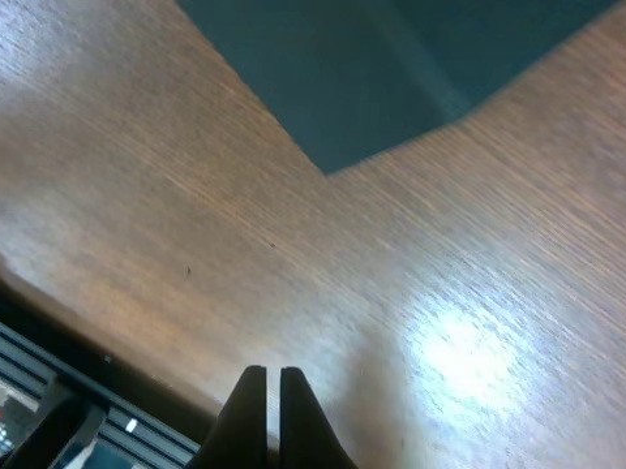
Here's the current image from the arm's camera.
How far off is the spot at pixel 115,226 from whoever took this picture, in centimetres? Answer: 23.9
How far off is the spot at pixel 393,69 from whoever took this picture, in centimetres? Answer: 11.2
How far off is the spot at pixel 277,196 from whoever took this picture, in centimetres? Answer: 21.6
